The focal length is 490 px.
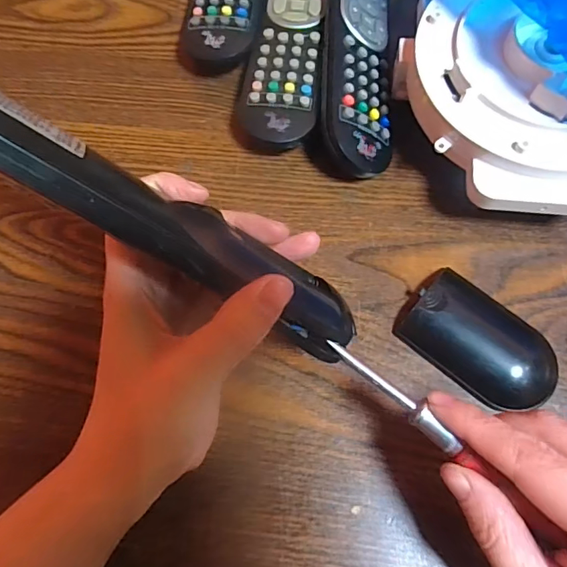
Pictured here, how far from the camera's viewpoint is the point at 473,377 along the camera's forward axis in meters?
0.252

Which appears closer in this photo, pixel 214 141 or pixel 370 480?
pixel 370 480

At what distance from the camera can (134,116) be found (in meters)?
0.320

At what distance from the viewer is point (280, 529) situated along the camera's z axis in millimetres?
239

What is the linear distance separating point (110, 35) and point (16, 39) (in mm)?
69

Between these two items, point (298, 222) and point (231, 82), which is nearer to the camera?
point (298, 222)

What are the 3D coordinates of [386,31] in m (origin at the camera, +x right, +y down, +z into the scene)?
(0.068, -0.166, 0.314)

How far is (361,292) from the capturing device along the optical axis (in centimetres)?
27.6

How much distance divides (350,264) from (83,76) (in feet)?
0.752

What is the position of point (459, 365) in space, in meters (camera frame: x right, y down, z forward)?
(0.092, 0.043, 0.255)

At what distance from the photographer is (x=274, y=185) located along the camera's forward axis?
0.984 feet

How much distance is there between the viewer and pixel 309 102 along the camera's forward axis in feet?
0.946

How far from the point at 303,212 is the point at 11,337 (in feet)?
0.600

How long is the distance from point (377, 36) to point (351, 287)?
166mm

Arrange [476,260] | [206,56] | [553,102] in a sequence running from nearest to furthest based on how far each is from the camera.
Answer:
[553,102] → [476,260] → [206,56]

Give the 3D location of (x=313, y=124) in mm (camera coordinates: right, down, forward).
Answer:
(18, -94, 284)

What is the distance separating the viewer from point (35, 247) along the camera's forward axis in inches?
11.42

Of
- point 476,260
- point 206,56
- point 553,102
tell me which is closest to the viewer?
point 553,102

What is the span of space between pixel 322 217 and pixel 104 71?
0.617 ft

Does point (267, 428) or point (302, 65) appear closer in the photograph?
point (267, 428)

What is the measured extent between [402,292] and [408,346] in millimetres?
31

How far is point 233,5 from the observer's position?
311 mm

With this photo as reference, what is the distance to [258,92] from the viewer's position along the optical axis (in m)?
0.291
